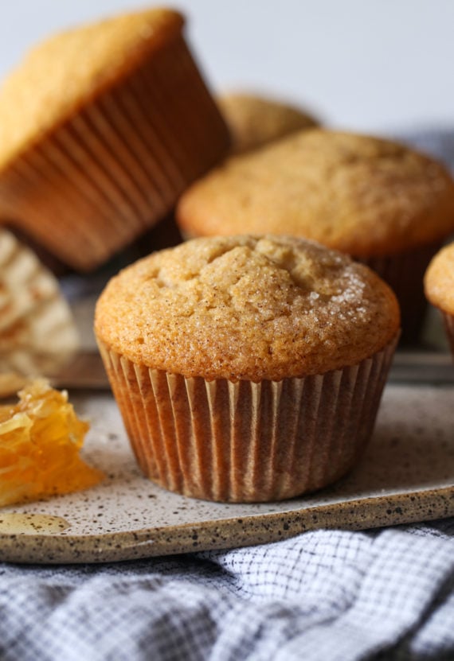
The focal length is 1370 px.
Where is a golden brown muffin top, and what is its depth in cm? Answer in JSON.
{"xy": [248, 309], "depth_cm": 33.2}
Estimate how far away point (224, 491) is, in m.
0.347
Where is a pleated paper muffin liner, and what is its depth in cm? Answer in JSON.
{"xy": [248, 429], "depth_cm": 33.6}
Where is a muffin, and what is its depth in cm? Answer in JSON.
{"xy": [248, 363], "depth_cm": 32.4}
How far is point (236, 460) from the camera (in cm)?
34.2
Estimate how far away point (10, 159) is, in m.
0.447
